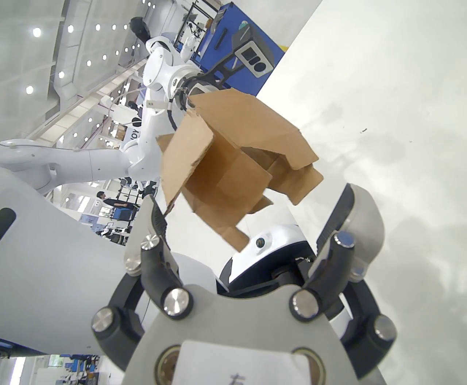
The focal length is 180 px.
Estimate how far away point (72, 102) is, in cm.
487.7
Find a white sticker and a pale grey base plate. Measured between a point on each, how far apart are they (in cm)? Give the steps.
White sticker: at (236, 365), depth ≈ 4.5 cm
Pale grey base plate: at (234, 327), depth ≈ 5.3 cm
Offset across the image ≈ 0.5 cm
Depth offset = 5.3 - 4.5 = 0.8 cm
Total distance = √(offset across the image² + depth offset²) = √(0.5² + 0.8²) = 0.9 cm
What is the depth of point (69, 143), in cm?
486.7
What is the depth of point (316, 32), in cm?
50.6
